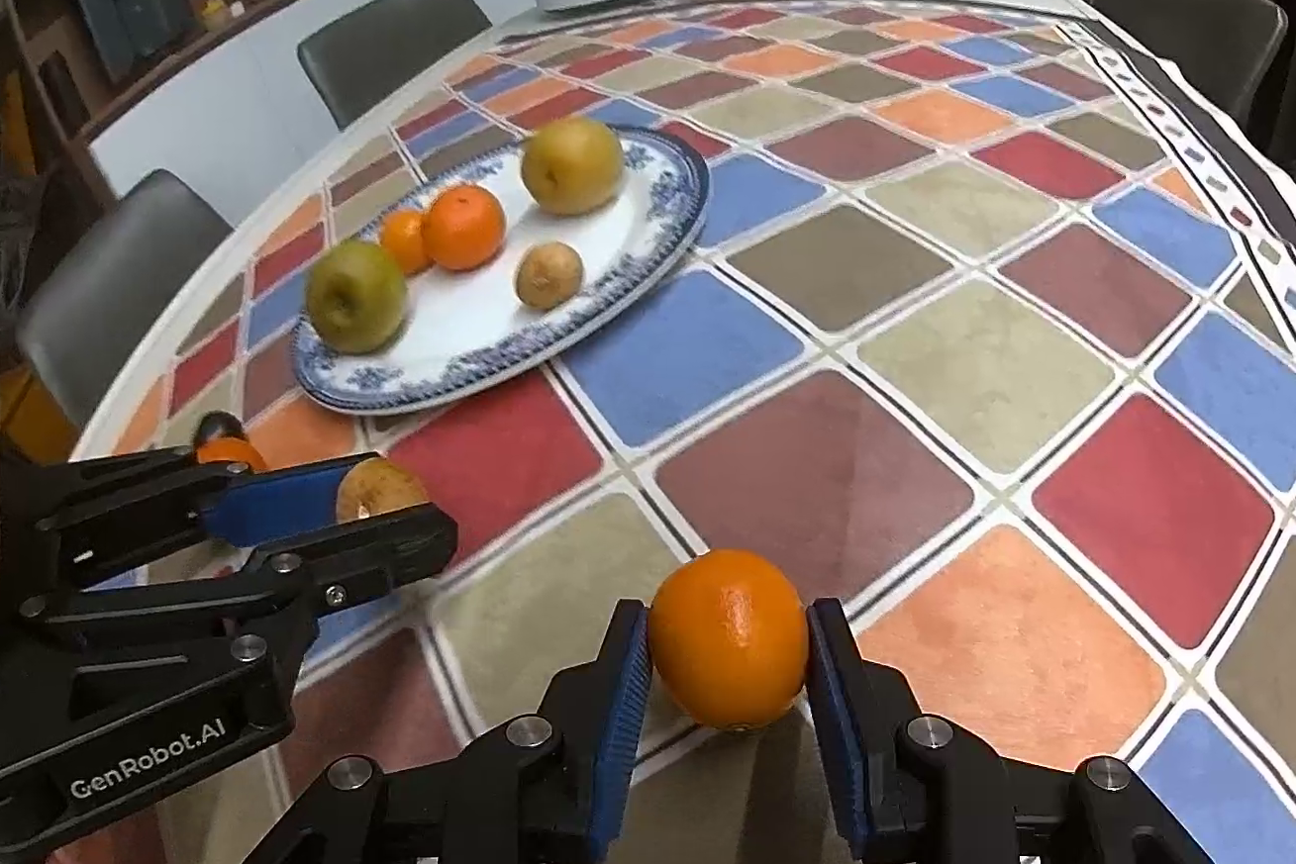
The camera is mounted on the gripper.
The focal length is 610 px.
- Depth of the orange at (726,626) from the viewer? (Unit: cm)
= 10.1
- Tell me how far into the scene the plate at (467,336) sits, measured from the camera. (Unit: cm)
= 22.9
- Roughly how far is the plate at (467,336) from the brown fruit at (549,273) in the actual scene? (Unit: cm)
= 4.7
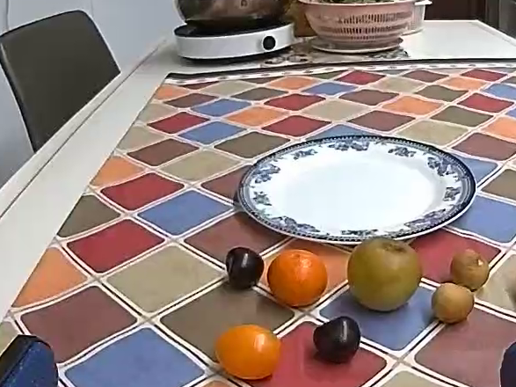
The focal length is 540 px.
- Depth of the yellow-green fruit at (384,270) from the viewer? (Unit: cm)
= 32.9
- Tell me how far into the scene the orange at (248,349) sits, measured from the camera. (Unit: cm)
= 29.4
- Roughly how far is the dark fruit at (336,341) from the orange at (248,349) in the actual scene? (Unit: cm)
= 5.1
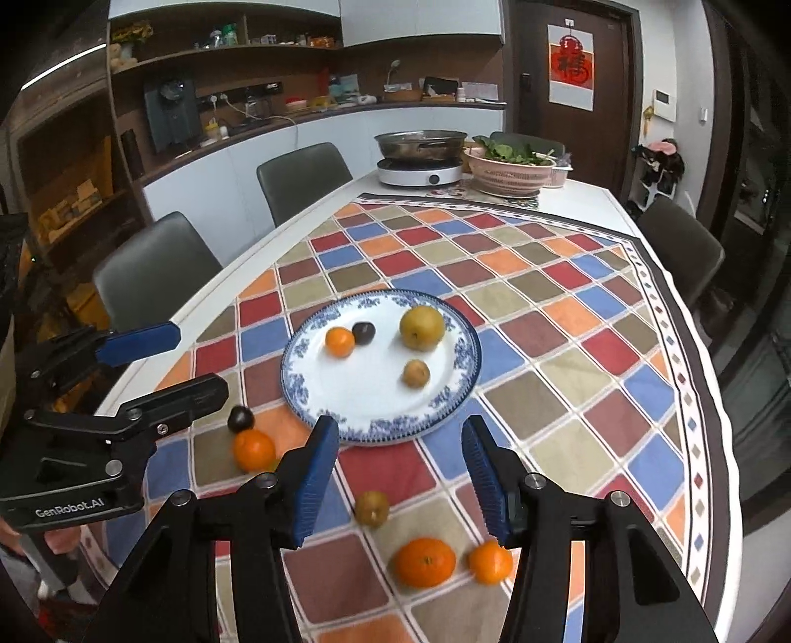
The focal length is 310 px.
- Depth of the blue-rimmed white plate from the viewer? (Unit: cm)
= 30.5
